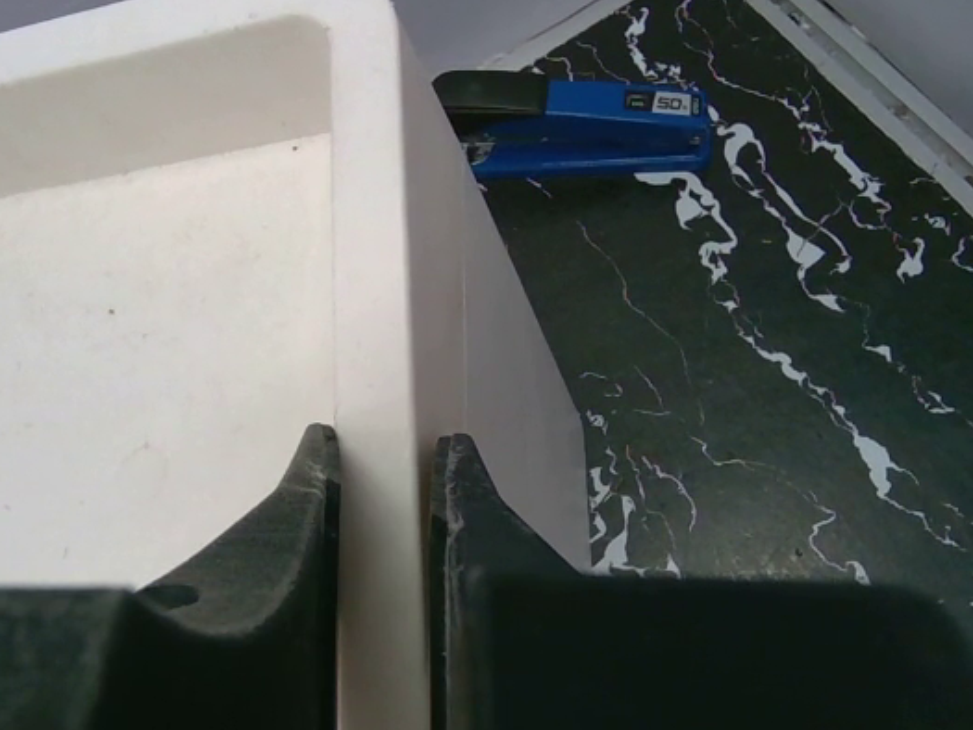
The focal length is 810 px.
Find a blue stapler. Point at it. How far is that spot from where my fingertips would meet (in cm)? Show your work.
Where the fingertips would meet: at (398, 452), depth ≈ 14.9 cm
Blue stapler: at (540, 126), depth ≈ 42.6 cm
Ahead = object depth - fingertip depth = 42.6 - 14.9 = 27.7 cm
Right of the fingertips ≈ 6.1 cm
Down from the fingertips ≈ -14.0 cm
Distance = sqrt(ahead^2 + right^2 + down^2) = sqrt(27.7^2 + 6.1^2 + (-14.0)^2) = 31.6 cm
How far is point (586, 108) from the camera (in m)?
0.416
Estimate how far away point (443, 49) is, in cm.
49.1
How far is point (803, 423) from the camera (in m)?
0.370
